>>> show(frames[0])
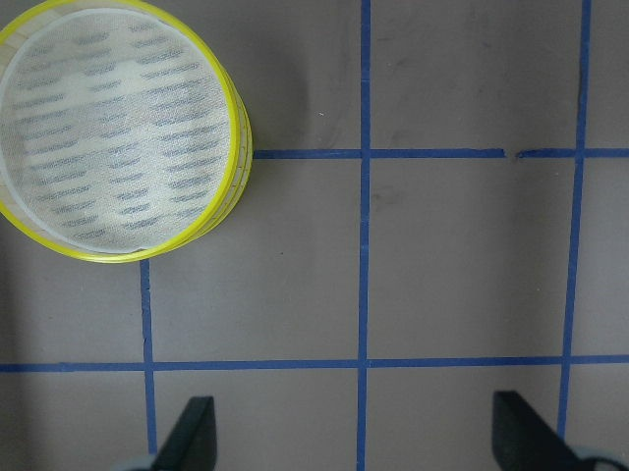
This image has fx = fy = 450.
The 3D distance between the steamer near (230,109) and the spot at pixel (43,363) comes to 15 in.
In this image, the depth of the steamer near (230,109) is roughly 14 in.
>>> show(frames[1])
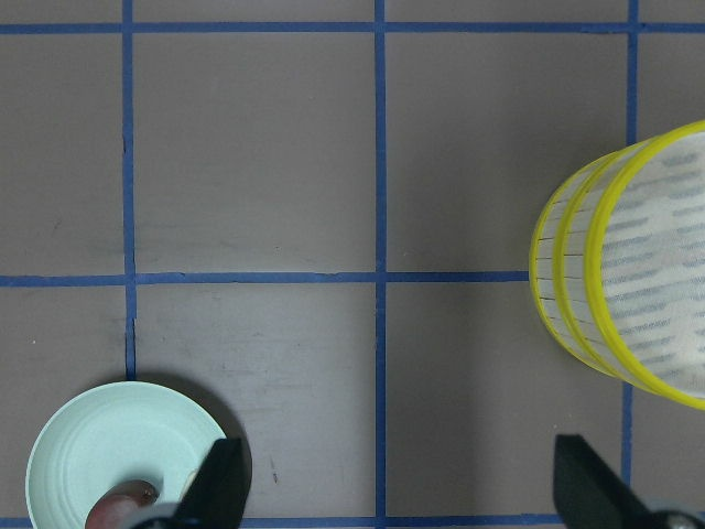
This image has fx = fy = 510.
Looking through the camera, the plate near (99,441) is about 19 in away.
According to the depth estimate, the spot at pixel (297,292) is 19 in from the camera.
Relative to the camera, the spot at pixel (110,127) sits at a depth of 19 in.
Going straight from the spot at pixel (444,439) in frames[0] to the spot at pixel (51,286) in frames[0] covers 19 in.
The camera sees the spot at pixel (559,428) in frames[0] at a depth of 21 in.
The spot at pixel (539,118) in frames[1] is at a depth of 19 in.
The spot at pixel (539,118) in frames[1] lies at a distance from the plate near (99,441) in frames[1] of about 21 in.
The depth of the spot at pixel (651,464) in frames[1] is 20 in.
